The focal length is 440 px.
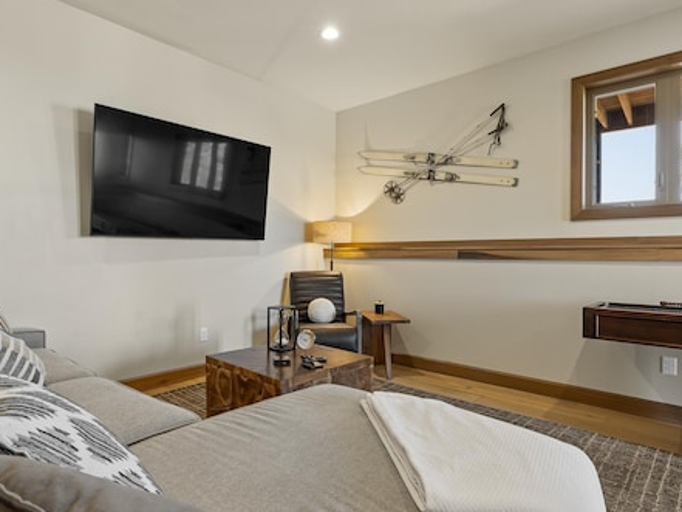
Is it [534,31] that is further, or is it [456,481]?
[534,31]

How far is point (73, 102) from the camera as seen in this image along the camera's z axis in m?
2.86

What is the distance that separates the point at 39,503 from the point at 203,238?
3.21m

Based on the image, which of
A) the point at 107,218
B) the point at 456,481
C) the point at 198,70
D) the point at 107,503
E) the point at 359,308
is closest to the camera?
the point at 107,503

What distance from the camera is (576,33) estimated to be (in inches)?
131

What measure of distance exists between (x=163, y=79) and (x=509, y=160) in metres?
2.82

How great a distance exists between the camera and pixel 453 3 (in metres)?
2.90

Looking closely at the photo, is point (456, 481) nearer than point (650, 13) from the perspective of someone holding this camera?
Yes

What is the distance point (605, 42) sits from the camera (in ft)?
10.8

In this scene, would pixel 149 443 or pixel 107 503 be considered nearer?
pixel 107 503

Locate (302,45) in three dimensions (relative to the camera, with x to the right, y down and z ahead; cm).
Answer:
(-31, -162, 342)

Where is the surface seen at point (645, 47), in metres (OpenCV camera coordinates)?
(2.05, -1.41, 3.14)

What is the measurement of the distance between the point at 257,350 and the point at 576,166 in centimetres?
264

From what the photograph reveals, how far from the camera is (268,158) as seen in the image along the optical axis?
400cm

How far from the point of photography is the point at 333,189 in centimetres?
489

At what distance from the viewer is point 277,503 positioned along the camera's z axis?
983 millimetres

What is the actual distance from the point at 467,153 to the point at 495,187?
0.40 m

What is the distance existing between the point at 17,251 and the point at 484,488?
9.39 feet

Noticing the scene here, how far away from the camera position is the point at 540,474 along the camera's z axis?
1120 mm

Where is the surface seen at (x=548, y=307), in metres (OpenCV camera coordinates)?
(1.56, 0.39, 3.44)

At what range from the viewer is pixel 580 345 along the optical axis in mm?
3288

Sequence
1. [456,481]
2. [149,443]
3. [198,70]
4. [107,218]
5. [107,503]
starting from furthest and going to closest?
1. [198,70]
2. [107,218]
3. [149,443]
4. [456,481]
5. [107,503]

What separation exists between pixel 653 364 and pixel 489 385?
1.12m
